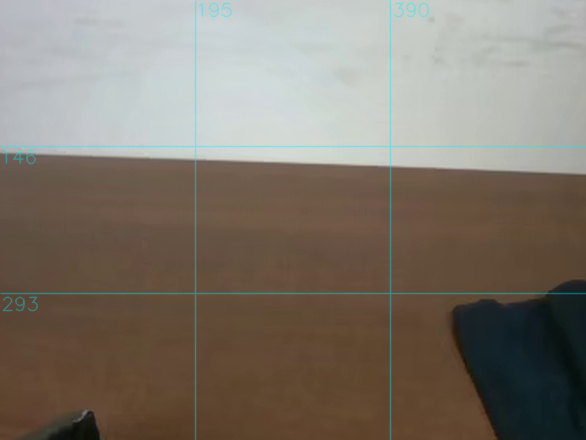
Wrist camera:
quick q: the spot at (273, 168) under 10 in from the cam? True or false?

false

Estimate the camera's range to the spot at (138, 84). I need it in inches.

roughly 25.2 in

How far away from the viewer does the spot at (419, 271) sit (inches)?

roughly 17.6 in

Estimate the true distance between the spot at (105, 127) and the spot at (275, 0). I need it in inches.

roughly 9.5 in

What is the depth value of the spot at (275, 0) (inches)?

roughly 22.5 in

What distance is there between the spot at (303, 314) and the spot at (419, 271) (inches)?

roughly 4.0 in

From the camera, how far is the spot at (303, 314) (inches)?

roughly 16.1 in

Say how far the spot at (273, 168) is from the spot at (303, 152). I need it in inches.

roughly 1.5 in

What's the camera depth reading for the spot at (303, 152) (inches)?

roughly 25.1 in

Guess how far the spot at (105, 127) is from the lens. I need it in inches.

roughly 26.5 in

